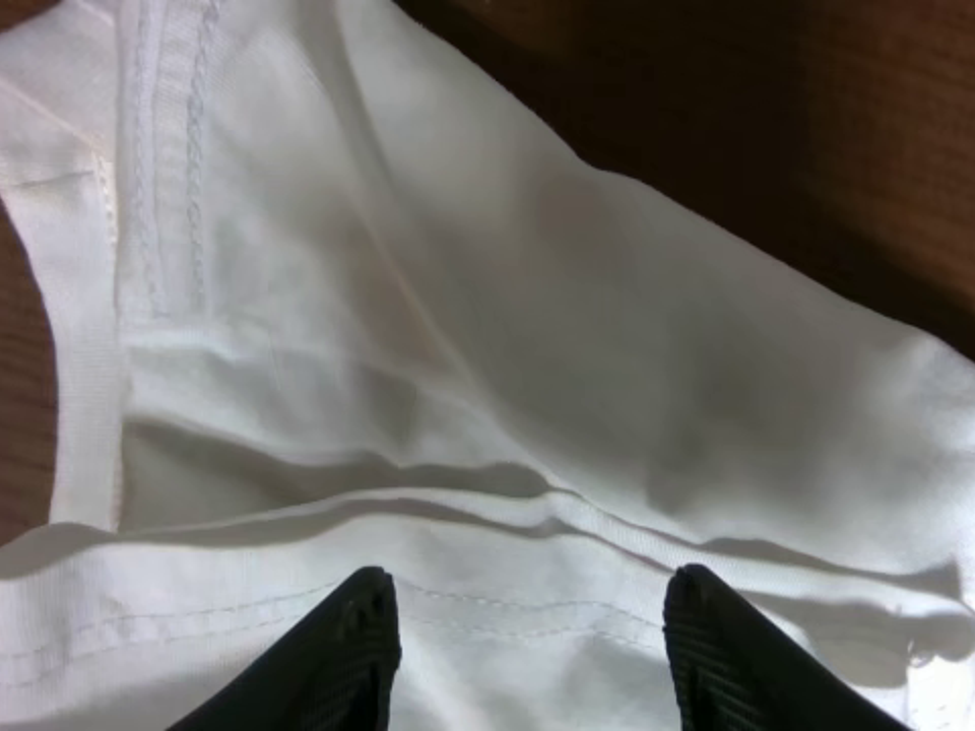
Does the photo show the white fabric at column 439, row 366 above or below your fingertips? above
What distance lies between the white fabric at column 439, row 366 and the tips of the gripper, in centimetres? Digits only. 4.6
